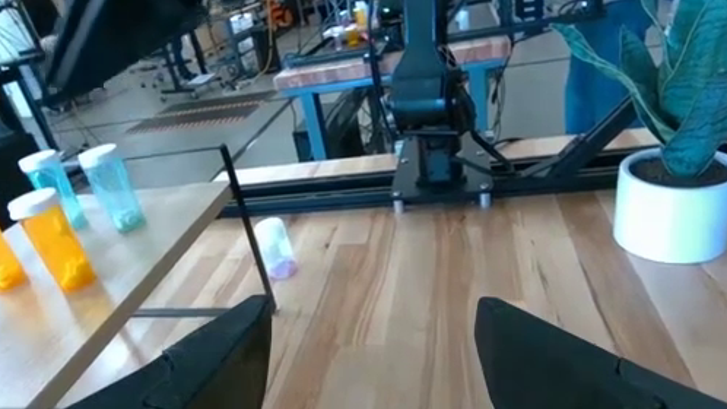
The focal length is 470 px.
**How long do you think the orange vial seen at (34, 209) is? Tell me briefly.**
Probably 67 millimetres.

